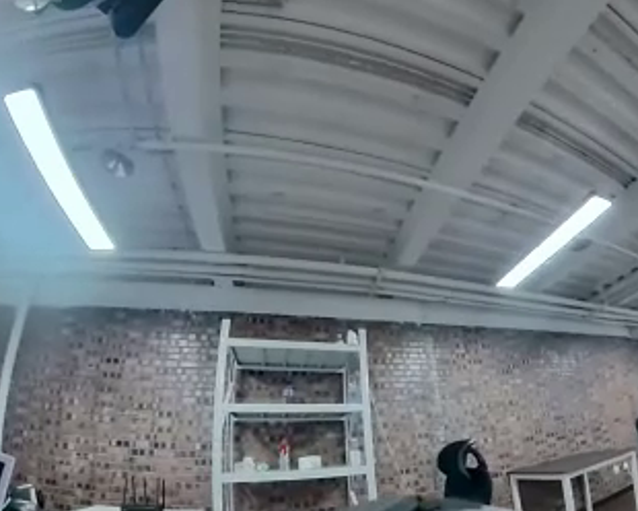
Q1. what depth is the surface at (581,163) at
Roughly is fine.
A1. approx. 1.8 meters

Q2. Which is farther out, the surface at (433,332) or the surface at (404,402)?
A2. the surface at (433,332)

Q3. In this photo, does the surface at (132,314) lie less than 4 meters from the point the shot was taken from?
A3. yep

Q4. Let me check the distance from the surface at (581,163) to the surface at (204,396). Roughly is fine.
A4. approx. 3.4 meters

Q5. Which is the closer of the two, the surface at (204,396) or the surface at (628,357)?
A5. the surface at (204,396)

